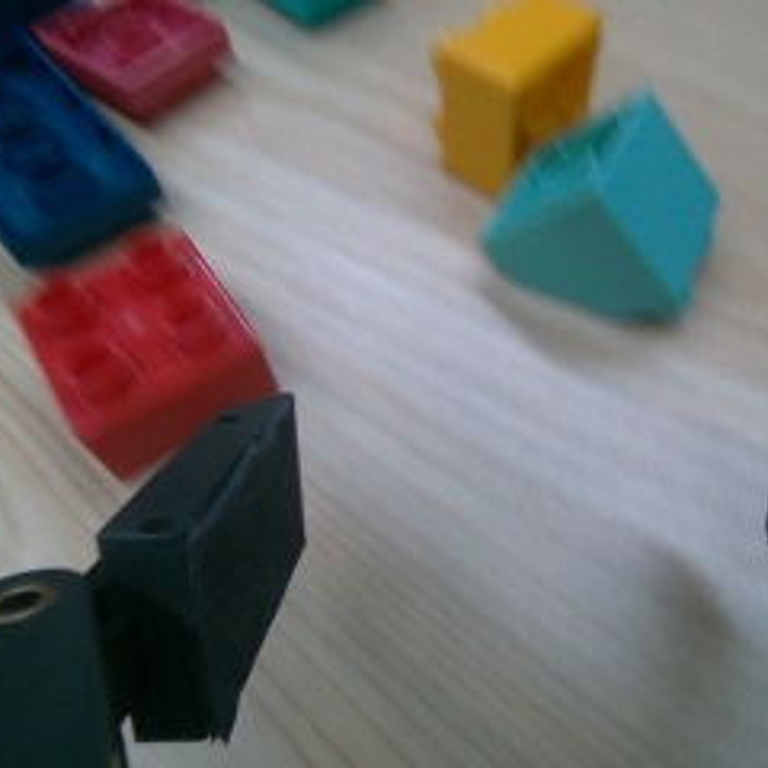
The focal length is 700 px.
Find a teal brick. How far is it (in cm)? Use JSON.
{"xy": [609, 206], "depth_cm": 11.9}
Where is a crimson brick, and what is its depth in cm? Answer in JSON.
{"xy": [136, 49], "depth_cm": 16.7}
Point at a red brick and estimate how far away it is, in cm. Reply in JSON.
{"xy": [142, 363], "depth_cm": 11.3}
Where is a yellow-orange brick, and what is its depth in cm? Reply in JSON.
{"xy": [520, 88], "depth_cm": 13.1}
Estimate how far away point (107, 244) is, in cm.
14.4
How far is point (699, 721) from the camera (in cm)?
10.0
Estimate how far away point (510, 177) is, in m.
0.15
